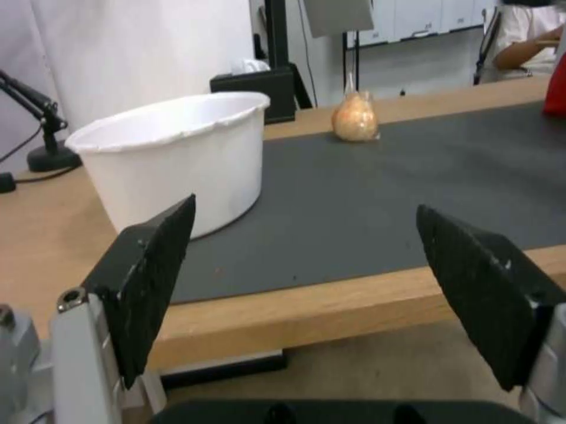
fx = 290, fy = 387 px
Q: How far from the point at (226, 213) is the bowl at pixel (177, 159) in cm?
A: 7.1
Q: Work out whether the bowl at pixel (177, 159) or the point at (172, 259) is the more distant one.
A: bowl at pixel (177, 159)
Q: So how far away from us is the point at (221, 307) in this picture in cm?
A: 23.6
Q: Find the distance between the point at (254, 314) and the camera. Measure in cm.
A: 22.7
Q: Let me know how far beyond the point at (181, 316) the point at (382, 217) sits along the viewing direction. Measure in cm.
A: 6.7
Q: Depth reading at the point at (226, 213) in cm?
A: 31.5
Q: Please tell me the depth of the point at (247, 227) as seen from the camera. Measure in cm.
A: 31.9
